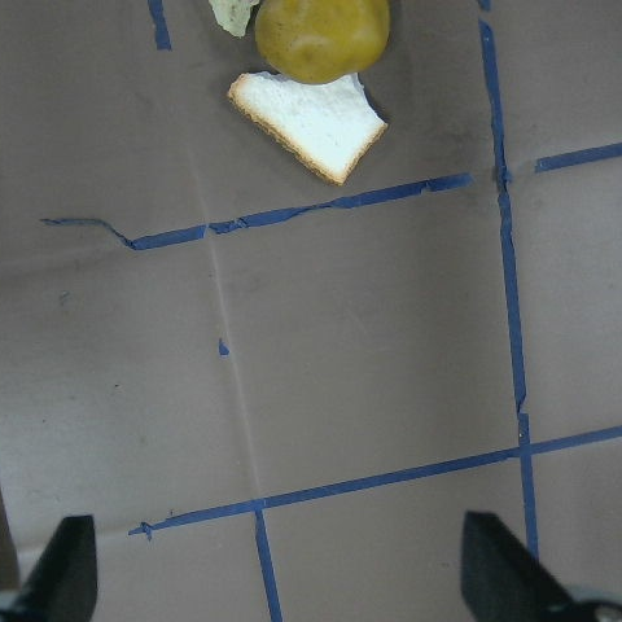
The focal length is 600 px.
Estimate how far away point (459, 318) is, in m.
0.49
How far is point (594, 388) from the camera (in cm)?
51.3
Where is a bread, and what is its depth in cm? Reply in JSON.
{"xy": [328, 123], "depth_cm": 44.3}
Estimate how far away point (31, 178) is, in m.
0.46
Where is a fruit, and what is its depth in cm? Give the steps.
Position in the image: (316, 42)
Edges: (257, 42), (386, 42)
Apparent size = 386 - 257 = 129 px
True size: about 8.7 cm
Distance from the camera = focal length * true size / apparent size = 600 * 8.7 / 129 = 40.5 cm
